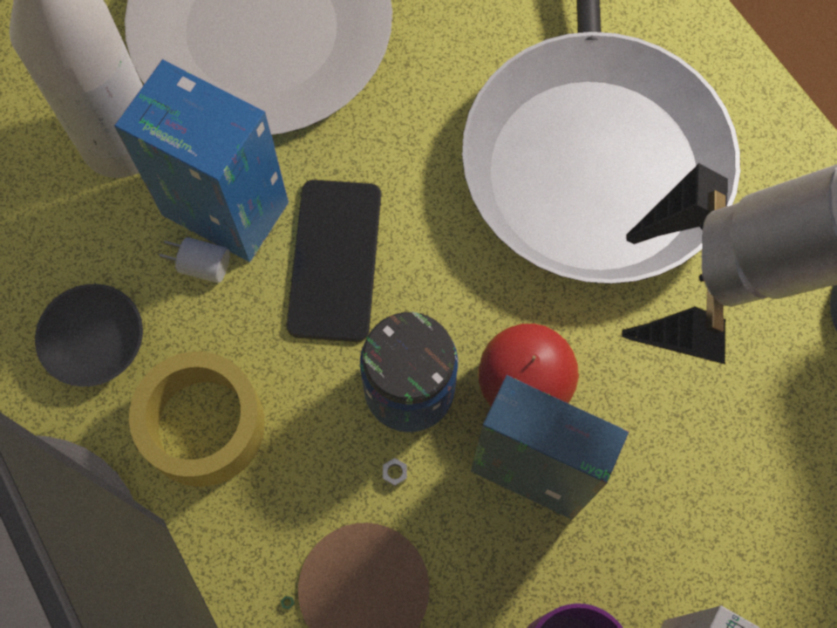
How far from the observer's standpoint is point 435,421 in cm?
92.2

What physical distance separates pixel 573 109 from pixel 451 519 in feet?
1.28

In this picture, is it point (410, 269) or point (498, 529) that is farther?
point (410, 269)

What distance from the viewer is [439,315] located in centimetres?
96.8

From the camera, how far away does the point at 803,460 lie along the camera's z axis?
92.9 centimetres

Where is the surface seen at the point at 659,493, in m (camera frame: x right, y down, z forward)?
(0.199, 0.148, 0.921)

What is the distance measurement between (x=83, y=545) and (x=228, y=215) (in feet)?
1.40

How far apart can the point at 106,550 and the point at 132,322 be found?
17.02 inches

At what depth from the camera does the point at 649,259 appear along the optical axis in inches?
38.38

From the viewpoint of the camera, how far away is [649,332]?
2.315ft

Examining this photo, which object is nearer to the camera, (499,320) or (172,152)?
(172,152)

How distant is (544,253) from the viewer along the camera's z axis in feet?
3.22

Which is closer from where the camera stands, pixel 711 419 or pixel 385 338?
pixel 385 338

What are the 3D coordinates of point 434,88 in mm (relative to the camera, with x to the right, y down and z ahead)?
(15, -209, 1038)

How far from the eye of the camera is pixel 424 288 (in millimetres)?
976

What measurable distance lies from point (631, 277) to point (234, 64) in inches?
16.48

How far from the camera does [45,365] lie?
932 millimetres
